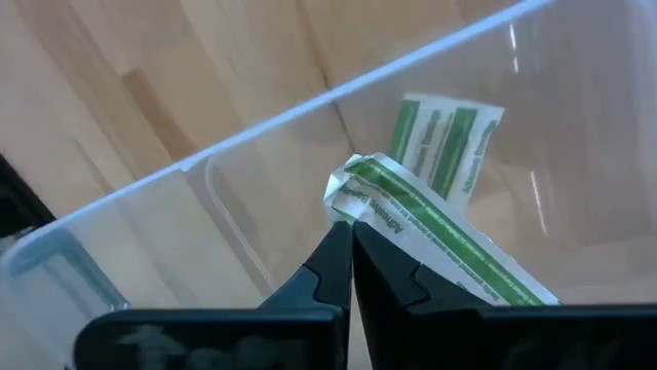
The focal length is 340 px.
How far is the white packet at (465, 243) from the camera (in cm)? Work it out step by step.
True size: about 7.3 cm
Edge pixels: (333, 173), (541, 284)
Size in pixels = sqrt((541 - 333)^2 + (284 - 173)^2) = 236 px
Depth = focal length * true size / size in pixels = 340 * 7.3 / 236 = 10.5 cm
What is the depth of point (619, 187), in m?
0.120
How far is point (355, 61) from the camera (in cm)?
12.0
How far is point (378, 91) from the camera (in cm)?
12.3
